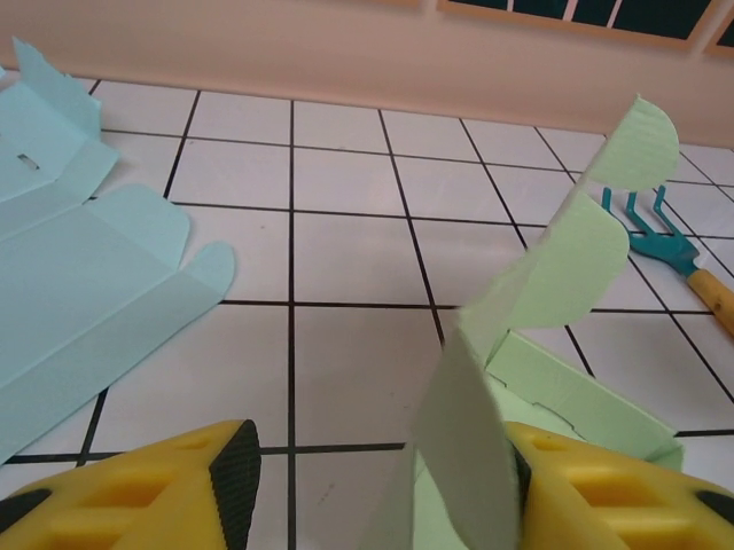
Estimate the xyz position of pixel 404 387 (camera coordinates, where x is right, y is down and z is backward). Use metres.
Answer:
(0.024, 0.066, -0.273)

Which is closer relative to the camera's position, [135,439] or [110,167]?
[135,439]

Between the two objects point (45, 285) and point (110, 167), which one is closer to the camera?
point (45, 285)

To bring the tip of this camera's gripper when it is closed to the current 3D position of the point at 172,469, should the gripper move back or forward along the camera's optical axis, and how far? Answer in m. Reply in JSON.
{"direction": "back", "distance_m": 0.023}

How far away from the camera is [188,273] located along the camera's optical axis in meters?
0.306

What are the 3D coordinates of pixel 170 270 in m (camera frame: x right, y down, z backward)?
(-0.131, -0.004, -0.305)

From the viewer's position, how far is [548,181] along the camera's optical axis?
47.4cm

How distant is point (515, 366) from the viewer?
27.1 centimetres

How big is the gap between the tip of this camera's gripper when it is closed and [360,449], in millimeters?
159

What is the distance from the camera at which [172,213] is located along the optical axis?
0.323 meters

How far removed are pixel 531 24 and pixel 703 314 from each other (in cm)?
36.2

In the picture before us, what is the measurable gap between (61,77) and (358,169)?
0.817 feet

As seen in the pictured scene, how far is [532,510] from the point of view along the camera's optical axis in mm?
68

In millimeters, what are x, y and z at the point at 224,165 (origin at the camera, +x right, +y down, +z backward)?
(-124, -99, -400)

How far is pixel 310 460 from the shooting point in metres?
0.234

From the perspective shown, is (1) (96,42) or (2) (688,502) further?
(1) (96,42)

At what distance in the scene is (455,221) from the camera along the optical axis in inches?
15.70

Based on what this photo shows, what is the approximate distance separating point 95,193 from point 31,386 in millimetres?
171

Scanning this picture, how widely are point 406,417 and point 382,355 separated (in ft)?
0.141

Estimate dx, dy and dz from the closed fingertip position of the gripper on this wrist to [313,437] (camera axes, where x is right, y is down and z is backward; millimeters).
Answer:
(-29, 51, -149)

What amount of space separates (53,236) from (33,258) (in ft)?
0.074

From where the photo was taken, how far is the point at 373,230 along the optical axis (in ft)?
1.218

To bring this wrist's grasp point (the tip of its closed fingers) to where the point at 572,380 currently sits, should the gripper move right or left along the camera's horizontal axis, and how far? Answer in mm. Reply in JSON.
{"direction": "right", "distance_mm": 116}

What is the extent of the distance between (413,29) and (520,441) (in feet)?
1.720

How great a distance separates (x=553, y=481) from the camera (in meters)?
0.067

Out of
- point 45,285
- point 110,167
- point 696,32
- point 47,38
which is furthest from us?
point 696,32

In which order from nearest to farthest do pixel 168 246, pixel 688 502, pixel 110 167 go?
1. pixel 688 502
2. pixel 168 246
3. pixel 110 167
